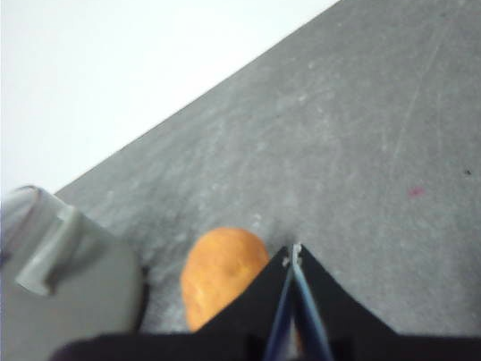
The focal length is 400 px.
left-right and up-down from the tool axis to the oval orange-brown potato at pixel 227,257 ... left: 1.8 inches / down: 3.2 inches
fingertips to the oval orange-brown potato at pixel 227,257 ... 6.2 inches
